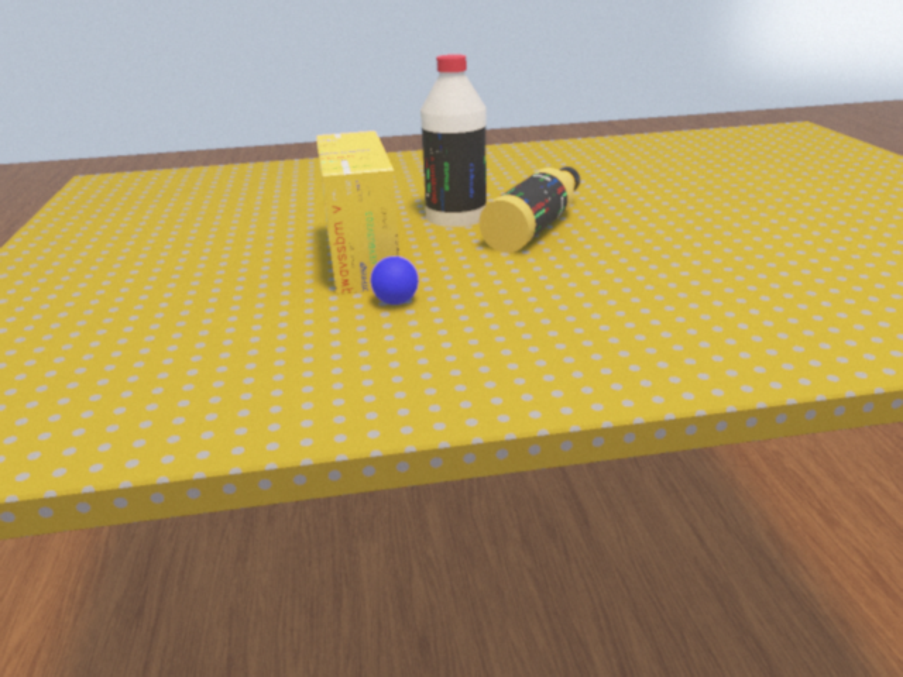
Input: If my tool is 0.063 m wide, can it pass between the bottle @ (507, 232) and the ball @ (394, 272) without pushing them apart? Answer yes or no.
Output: yes
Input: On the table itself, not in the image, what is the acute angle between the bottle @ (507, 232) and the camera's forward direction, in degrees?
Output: 30
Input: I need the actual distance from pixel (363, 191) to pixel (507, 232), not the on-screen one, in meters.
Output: 0.159
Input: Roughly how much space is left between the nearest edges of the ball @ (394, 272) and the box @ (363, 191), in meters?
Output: 0.008
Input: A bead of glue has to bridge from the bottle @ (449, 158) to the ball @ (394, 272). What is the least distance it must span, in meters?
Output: 0.166
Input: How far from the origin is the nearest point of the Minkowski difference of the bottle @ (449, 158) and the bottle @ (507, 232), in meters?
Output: 0.033
